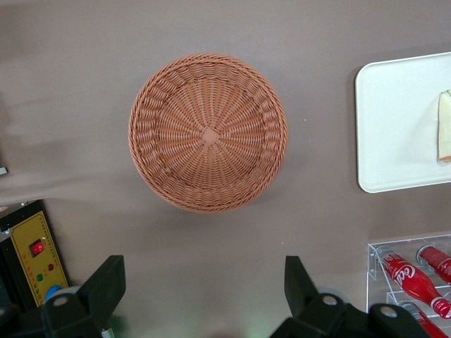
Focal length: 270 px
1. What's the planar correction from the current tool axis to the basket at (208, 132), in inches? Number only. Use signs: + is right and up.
-0.9, 2.7
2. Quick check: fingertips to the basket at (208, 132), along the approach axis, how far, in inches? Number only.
15.6
